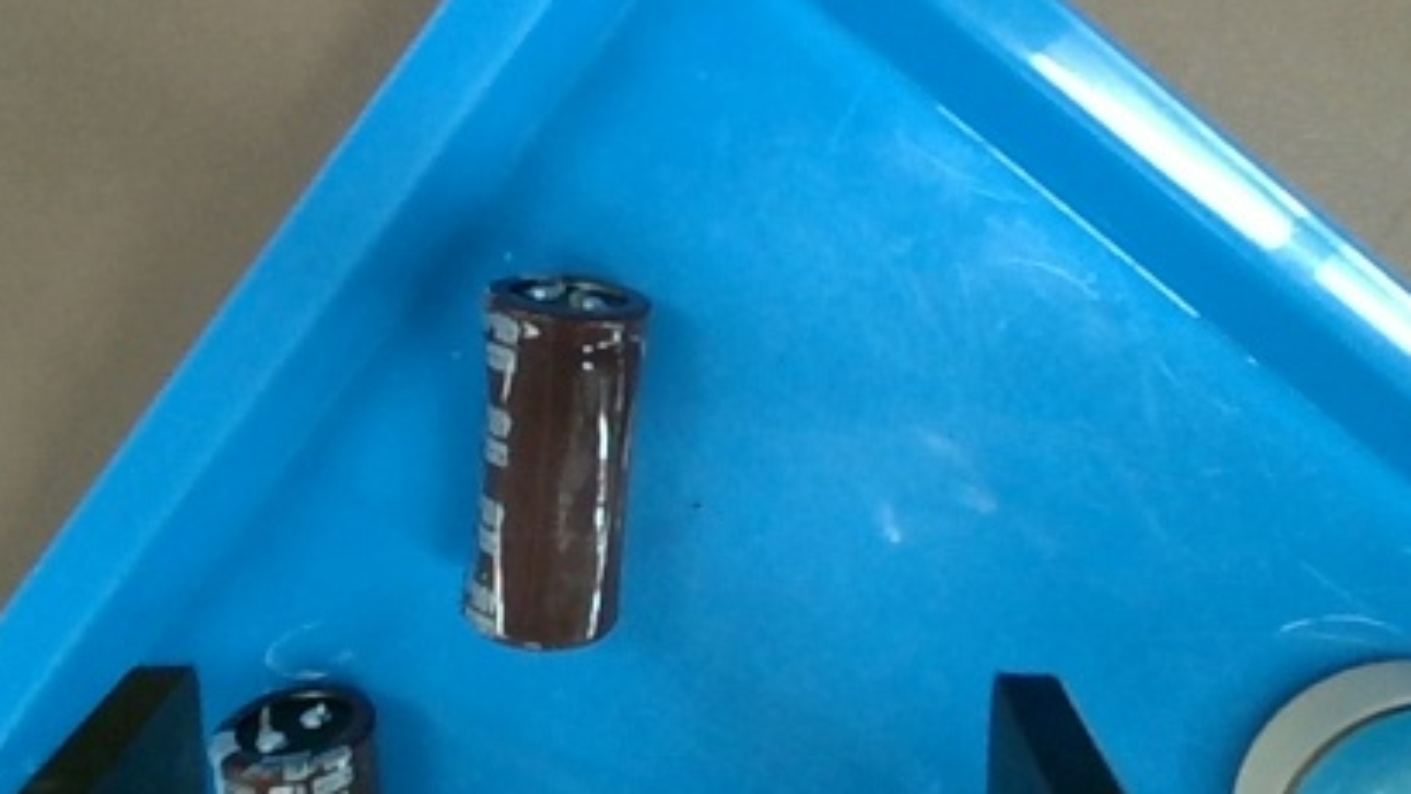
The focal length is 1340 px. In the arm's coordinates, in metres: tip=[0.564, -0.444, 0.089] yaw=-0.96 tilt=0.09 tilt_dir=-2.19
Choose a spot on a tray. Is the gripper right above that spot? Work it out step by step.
Tray: pixel (1019, 329)
Going straight down, the gripper lands at: (608, 531)
Gap right in the picture ≈ 0.079 m
Gap up in the picture ≈ 0.028 m
Picture right, in the arm's axes = (cos(yaw), sin(yaw)) = (cos(-0.96), sin(-0.96)) = (0.574, -0.819)
Picture up, in the arm's axes = (-sin(yaw), cos(yaw)) = (0.819, 0.574)
Move = gap right × picture right + gap up × picture up = 0.079 × (0.574, -0.819) + 0.028 × (0.819, 0.574) = (0.068, -0.049) m
Target = tip + move = (0.564, -0.444) + (0.068, -0.049) = (0.632, -0.493) m
Length of the move = √(0.068² + (-0.049)²) = 0.084 m
Lined up (within 0.02 m)? 0.084 ≥ 0.02, so no
